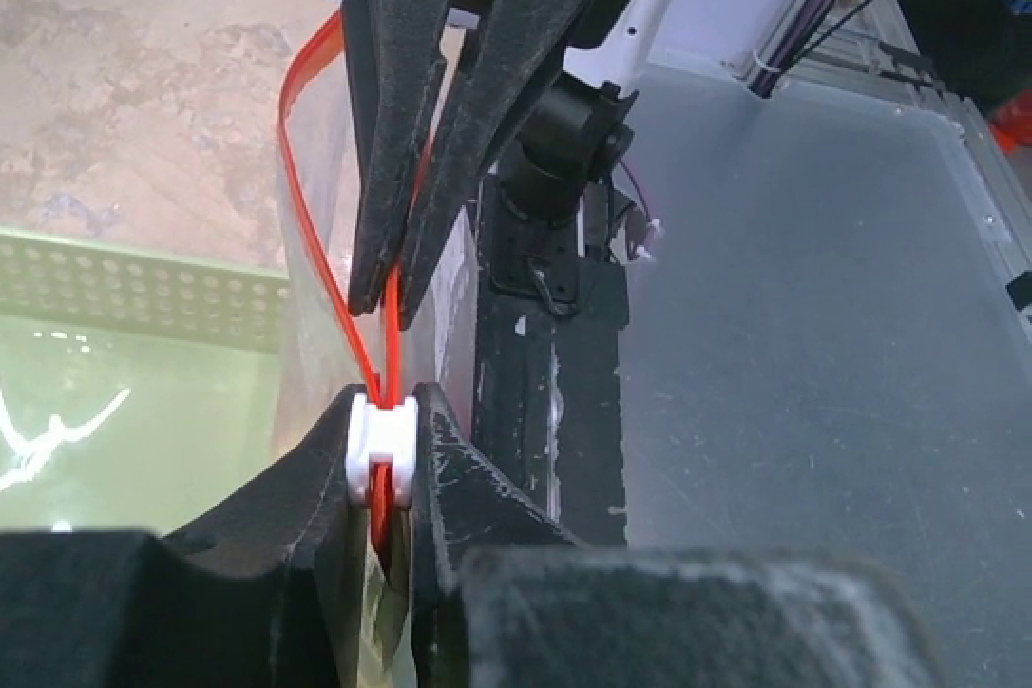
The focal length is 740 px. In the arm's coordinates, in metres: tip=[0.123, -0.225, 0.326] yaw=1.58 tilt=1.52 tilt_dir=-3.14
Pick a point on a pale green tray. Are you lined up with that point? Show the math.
Pale green tray: at (16, 381)
Where the gripper would land if lowered straight down: (392, 398)
Gap right in the image: about -0.193 m
Gap up in the image: about 0.162 m
Image right, in the arm's axes = (cos(yaw), sin(yaw)) = (cos(1.58), sin(1.58)) = (-0.009, 1.000)
Image up, in the arm's axes = (-sin(yaw), cos(yaw)) = (-1.000, -0.009)
Move = gap right * image right + gap up * image up = -0.193 * (-0.009, 1.000) + 0.162 * (-1.000, -0.009) = (-0.160, -0.194) m
Goal = tip + move = (0.123, -0.225) + (-0.160, -0.194) = (-0.037, -0.419) m
Distance to move = sqrt((-0.160)^2 + (-0.194)^2) = 0.251 m
Lined up (within 0.02 m)? 0.251 >= 0.02, so no
